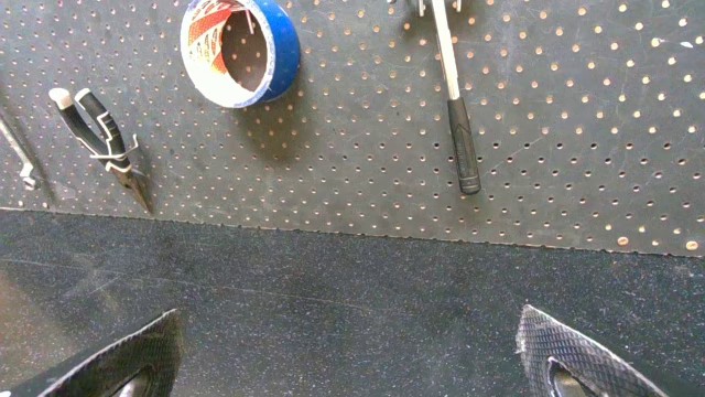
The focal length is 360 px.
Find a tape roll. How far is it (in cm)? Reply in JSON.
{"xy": [240, 53], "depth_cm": 34.7}
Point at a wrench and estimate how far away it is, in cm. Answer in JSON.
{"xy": [28, 167], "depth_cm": 49.0}
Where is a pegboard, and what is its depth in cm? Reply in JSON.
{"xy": [326, 160], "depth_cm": 37.3}
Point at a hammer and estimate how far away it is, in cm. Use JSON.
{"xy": [466, 160], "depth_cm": 32.7}
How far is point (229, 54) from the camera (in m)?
0.351
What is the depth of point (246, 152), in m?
0.396
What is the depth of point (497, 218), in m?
0.351
